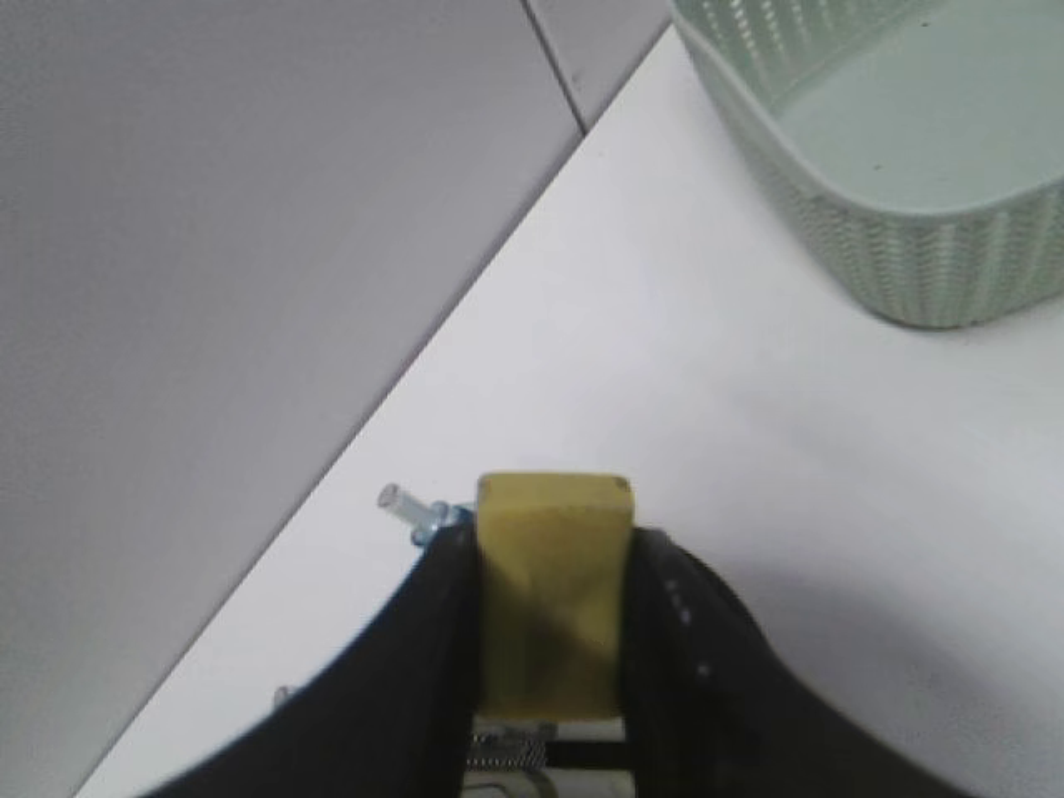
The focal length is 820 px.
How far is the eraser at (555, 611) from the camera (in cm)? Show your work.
Physical size: about 3.4 cm
Endpoints: (555, 472), (555, 722)
Apparent size = 722 - 472 = 250 px
Distance = focal length * physical size / apparent size = 820 * 3.4 / 250 = 11.2 cm
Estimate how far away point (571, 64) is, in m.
0.344
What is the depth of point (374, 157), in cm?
28.8
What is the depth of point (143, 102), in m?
0.223
